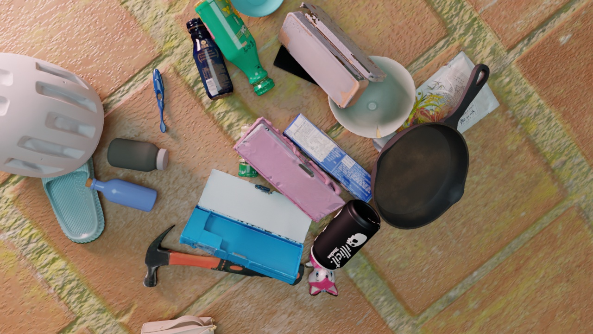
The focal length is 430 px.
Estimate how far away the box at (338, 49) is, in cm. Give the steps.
Opposite edges: (288, 13), (362, 92)
Actual size: about 21.4 cm
Size in pixels = sqrt((362 - 288)^2 + (92 - 13)^2) = 108 px
Depth = focal length * actual size / size in pixels = 430 * 21.4 / 108 = 85.2 cm
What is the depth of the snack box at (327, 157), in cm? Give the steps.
Opposite edges: (291, 122), (371, 196)
Actual size: about 22.7 cm
Size in pixels = sqrt((371 - 291)^2 + (196 - 122)^2) = 109 px
Depth = focal length * actual size / size in pixels = 430 * 22.7 / 109 = 89.6 cm
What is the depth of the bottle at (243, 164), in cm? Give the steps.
Opposite edges: (248, 123), (248, 177)
Actual size: about 11.1 cm
Size in pixels = 177 - 123 = 54 px
Depth = focal length * actual size / size in pixels = 430 * 11.1 / 54 = 88.4 cm
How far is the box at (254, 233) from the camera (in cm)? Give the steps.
Opposite edges: (185, 224), (302, 269)
Actual size: about 26.2 cm
Size in pixels = sqrt((302 - 185)^2 + (269 - 224)^2) = 125 px
Depth = focal length * actual size / size in pixels = 430 * 26.2 / 125 = 90.1 cm
